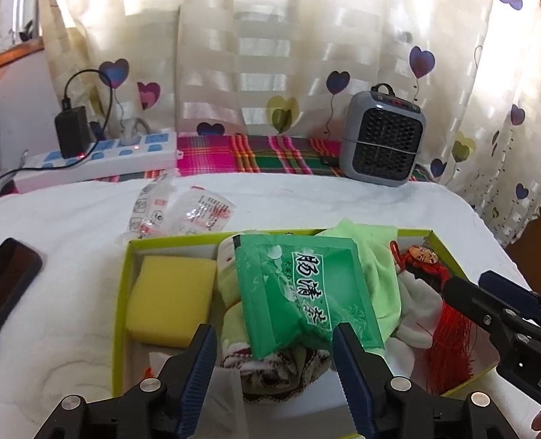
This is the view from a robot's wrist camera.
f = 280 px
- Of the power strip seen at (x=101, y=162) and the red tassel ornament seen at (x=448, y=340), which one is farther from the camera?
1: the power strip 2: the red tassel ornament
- 1
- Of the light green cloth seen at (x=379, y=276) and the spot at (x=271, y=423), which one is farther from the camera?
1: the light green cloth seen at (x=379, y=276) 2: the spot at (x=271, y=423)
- 1
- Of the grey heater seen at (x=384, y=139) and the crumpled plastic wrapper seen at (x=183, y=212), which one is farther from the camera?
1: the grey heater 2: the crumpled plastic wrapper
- 1
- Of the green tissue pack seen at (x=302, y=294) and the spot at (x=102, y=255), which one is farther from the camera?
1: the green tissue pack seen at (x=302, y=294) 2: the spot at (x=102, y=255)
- 2
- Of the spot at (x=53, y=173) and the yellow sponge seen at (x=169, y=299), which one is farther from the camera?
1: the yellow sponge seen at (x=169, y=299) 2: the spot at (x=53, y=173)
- 2
